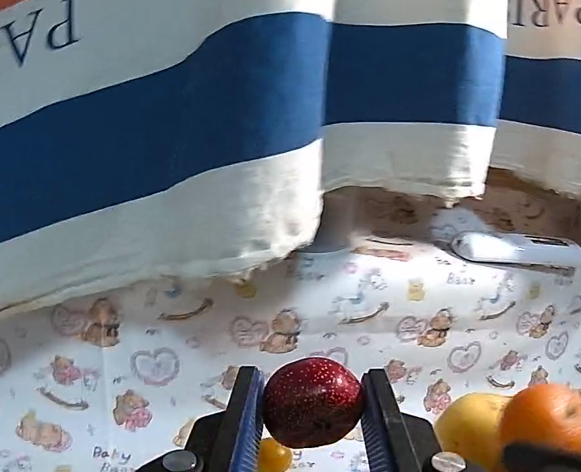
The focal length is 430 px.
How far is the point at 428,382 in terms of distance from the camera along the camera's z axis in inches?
14.04

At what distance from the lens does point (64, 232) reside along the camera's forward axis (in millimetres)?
213

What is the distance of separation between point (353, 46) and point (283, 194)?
0.400 ft

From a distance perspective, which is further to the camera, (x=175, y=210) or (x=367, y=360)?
(x=367, y=360)

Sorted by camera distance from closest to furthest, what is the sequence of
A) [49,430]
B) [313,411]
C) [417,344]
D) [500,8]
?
[313,411] → [500,8] → [49,430] → [417,344]

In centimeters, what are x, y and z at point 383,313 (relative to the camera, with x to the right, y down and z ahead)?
(7.2, 5.9, 32.5)

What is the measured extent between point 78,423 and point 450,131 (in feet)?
1.102

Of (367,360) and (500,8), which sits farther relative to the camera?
(367,360)

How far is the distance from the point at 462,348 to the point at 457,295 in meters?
0.056

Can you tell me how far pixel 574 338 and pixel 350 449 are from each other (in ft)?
0.938

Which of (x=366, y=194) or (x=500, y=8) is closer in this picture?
(x=500, y=8)

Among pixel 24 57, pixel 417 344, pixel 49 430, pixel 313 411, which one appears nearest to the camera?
pixel 313 411

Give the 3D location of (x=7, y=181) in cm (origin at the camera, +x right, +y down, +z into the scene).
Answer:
(-15.8, -3.3, 20.4)

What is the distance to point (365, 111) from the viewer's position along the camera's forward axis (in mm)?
267

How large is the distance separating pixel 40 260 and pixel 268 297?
6.18 inches

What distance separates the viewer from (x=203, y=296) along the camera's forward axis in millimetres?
293

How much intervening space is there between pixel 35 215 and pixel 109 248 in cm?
4.7

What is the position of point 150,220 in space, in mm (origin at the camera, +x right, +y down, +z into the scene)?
(-73, -9, 220)

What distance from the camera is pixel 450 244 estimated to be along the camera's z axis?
0.385 meters

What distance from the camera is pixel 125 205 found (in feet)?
0.717

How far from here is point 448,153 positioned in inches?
9.71

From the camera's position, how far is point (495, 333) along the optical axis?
0.360m

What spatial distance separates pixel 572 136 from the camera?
30.0cm
